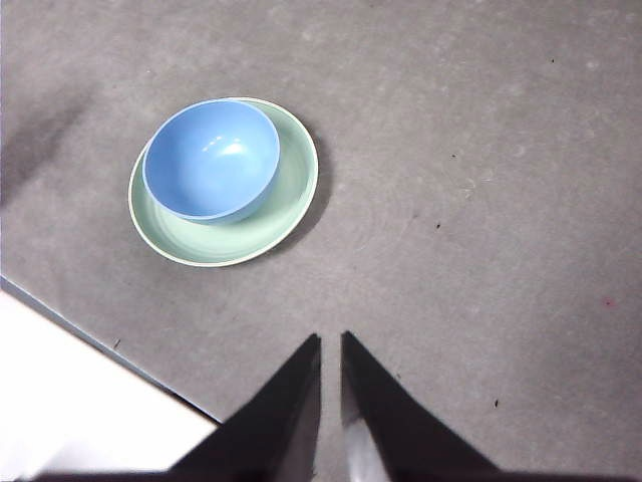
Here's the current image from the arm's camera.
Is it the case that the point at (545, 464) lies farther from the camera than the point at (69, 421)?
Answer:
no
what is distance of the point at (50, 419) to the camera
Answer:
41.5 cm
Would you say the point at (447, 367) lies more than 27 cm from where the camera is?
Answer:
yes
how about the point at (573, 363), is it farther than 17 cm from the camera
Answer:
yes
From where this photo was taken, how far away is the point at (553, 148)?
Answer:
46.4 cm
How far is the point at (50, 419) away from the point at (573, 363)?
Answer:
46.6 cm
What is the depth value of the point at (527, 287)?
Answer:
41.2 cm
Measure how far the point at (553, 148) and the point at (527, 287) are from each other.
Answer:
15.4 cm
